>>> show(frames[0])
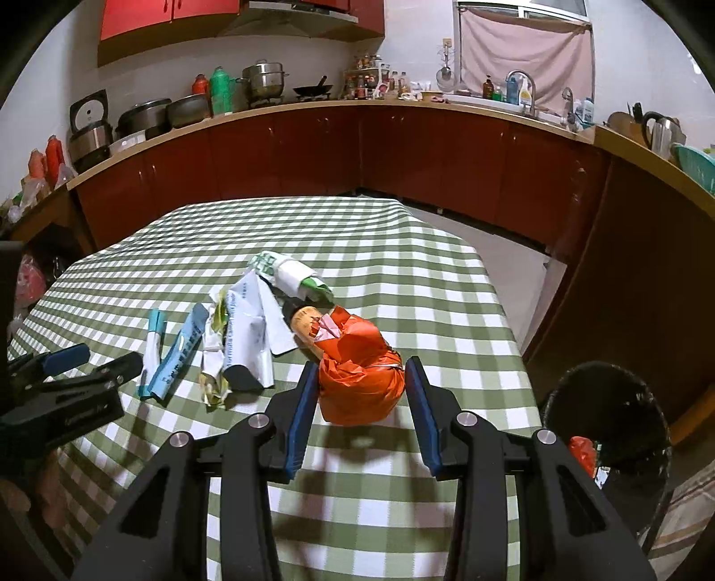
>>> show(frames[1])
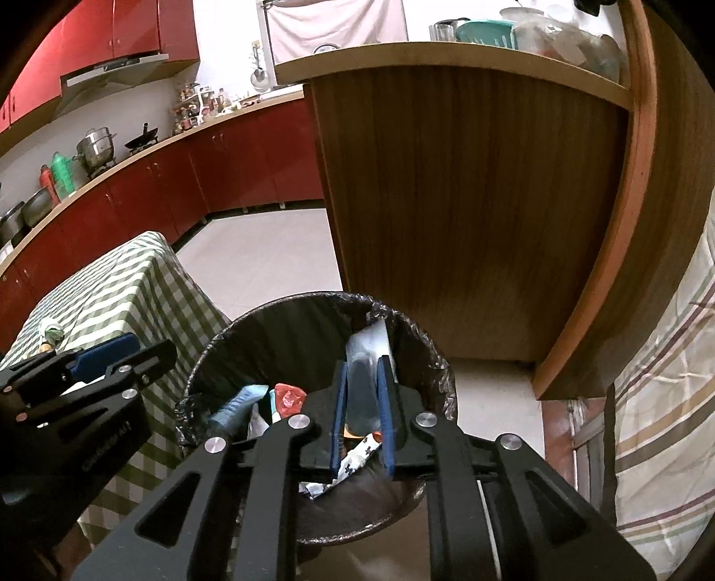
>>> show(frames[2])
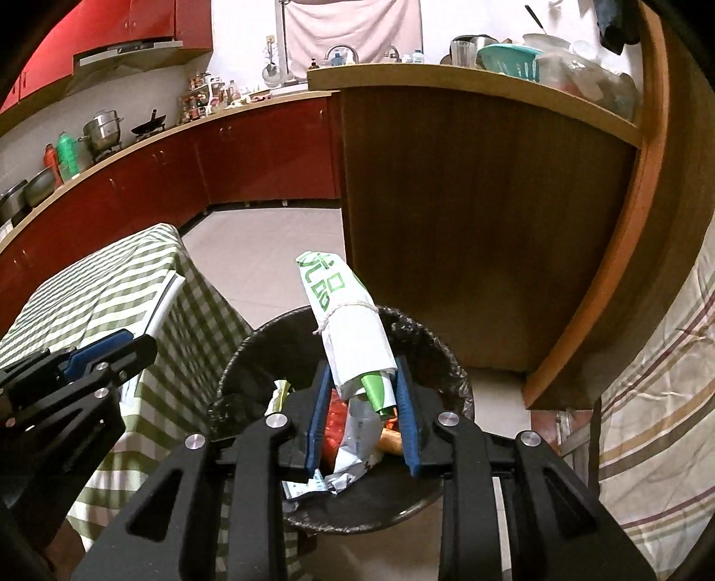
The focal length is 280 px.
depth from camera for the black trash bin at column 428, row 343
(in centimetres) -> 25.7
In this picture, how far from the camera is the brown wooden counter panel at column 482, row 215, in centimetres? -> 44.1
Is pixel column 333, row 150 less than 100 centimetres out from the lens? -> No.
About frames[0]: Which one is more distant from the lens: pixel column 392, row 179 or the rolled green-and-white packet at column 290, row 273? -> pixel column 392, row 179
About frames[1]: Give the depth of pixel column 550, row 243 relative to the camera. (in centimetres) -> 42.0
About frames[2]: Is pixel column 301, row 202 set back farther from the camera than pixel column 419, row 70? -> Yes.
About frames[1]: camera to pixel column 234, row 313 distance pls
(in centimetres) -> 109.3
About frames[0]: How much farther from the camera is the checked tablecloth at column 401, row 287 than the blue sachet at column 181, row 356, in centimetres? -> 6.5
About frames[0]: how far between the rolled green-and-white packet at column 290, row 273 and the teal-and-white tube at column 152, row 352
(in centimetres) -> 13.7
